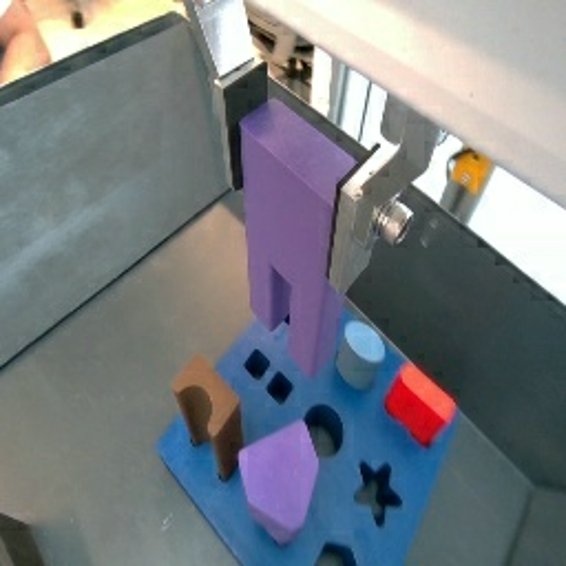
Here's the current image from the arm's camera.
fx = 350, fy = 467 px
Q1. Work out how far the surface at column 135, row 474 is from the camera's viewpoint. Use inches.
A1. The depth is 14.8 inches.

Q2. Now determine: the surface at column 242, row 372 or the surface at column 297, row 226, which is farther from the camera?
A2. That would be the surface at column 242, row 372.

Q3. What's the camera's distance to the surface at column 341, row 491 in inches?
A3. It's about 13.0 inches away.

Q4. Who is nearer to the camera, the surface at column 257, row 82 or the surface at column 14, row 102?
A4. Should be the surface at column 257, row 82.

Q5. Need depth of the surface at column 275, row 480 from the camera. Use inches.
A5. 9.3 inches from the camera.

